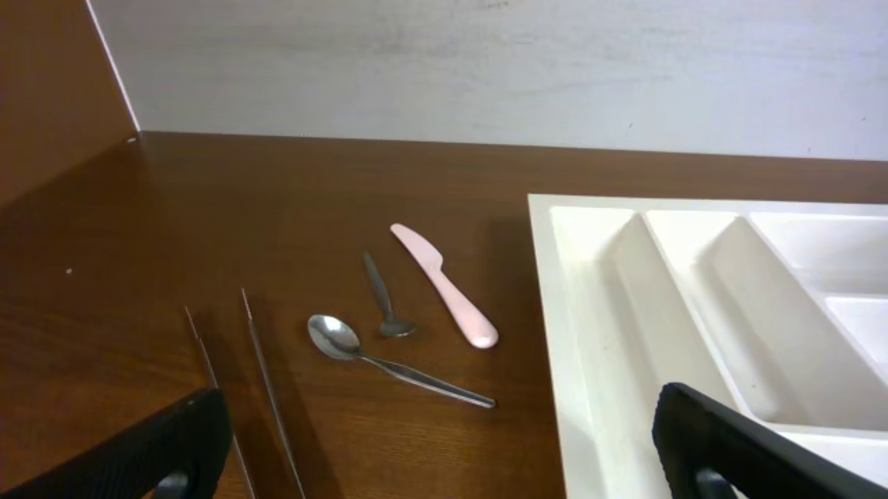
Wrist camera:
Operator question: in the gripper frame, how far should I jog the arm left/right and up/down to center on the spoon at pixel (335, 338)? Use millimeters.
The sideways and vertical offset from the gripper's axis to the spoon at pixel (335, 338) is 80 millimeters to the left and 130 millimeters down.
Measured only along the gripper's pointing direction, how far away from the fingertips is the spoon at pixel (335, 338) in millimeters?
195 millimeters or so.
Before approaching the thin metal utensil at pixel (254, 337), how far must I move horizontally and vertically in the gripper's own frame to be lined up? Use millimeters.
It's 141 millimeters to the left and 131 millimeters down.
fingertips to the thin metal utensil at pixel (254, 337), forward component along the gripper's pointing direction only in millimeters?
197 millimeters in the pointing direction.
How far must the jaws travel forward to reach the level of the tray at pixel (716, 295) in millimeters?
238 millimeters more.
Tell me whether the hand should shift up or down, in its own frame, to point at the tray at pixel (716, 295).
In the gripper's frame, the vertical direction toward the tray at pixel (716, 295) is down.
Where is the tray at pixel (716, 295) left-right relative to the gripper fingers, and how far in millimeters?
Roughly 218 millimeters to the right.
